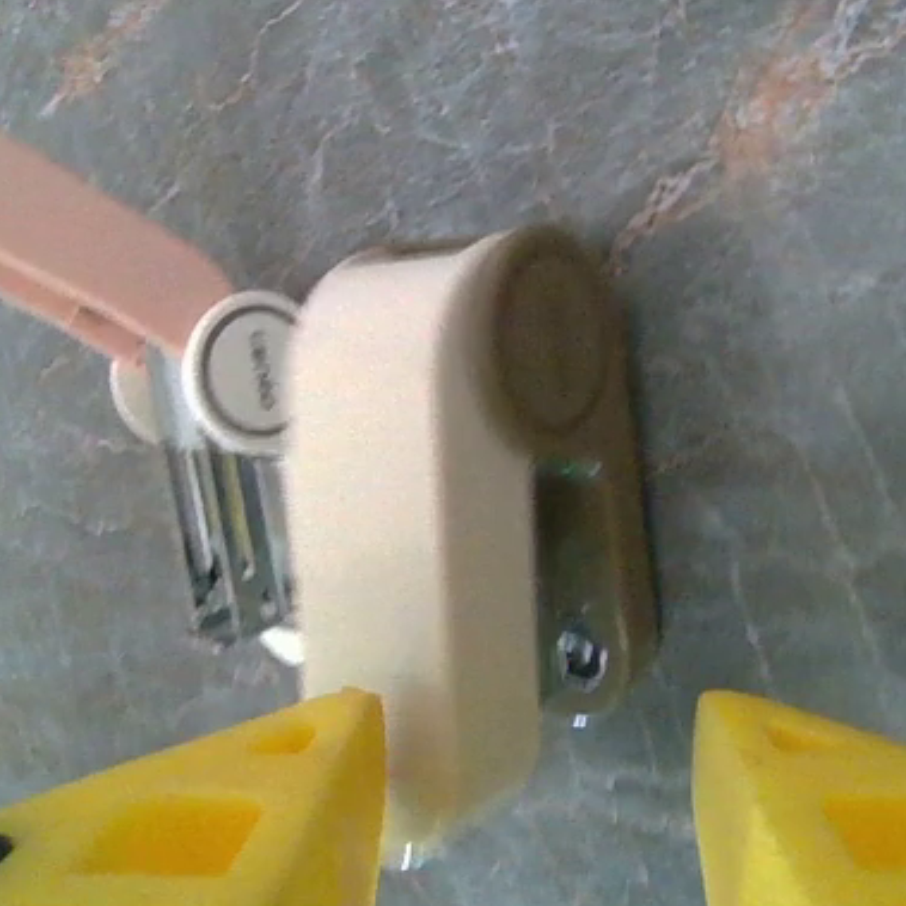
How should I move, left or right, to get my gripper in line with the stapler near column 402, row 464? left
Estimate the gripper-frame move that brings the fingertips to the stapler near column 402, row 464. left 1.4 cm; up 2.3 cm; forward 1.5 cm
